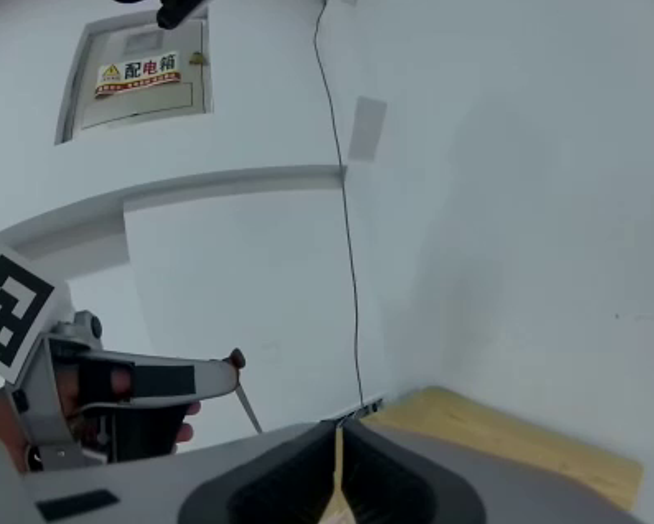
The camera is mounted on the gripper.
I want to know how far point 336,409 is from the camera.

Point 336,409 sits about 73.7 centimeters away.

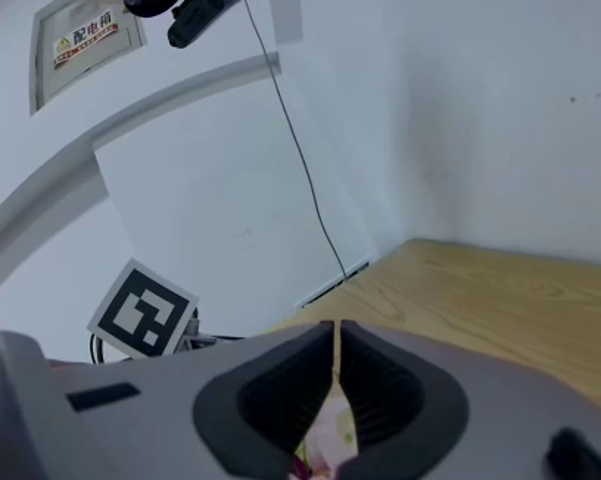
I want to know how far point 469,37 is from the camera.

Point 469,37 sits about 20.2 centimeters away.

